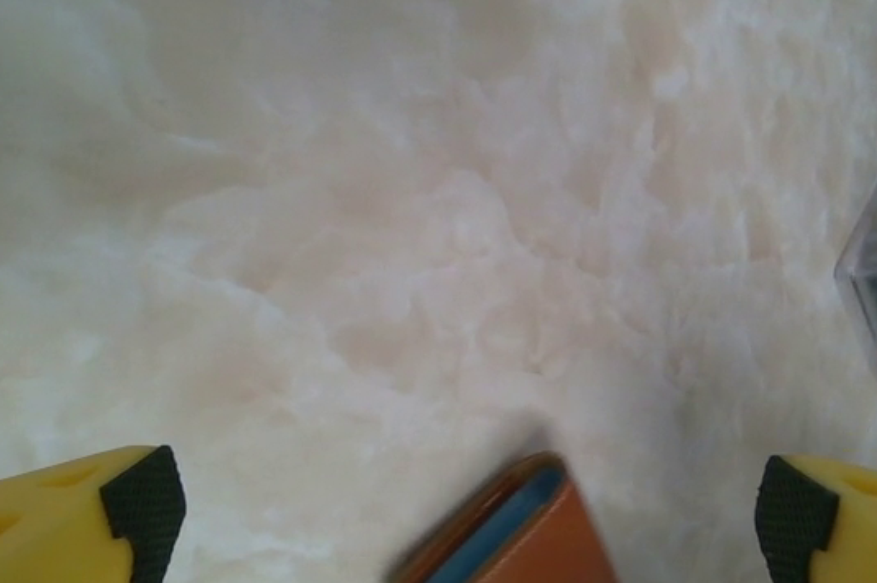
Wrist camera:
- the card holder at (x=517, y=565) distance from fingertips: 5.4in
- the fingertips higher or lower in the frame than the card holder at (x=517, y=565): higher
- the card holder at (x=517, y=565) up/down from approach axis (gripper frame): down: 4.5in
